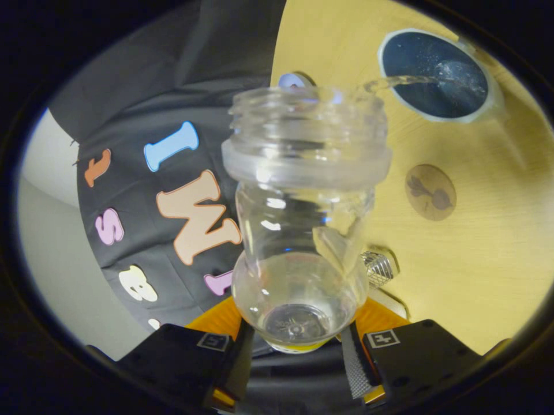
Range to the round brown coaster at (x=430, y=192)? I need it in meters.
0.195
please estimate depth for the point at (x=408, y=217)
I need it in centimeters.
26.1
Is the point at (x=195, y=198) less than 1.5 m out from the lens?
yes
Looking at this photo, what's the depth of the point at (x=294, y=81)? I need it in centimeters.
35.4
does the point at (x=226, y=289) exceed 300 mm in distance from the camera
yes
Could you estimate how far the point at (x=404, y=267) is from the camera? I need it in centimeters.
31.3
